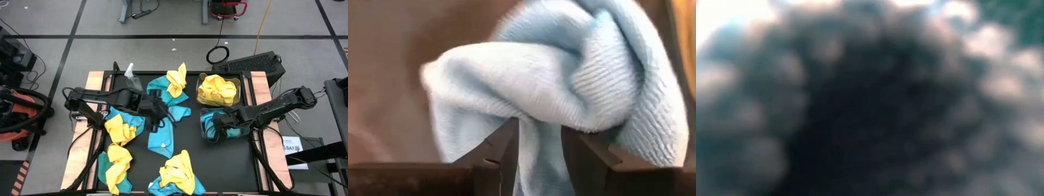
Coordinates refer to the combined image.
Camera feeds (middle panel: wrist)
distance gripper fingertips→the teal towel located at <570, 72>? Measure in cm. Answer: 3.7 cm
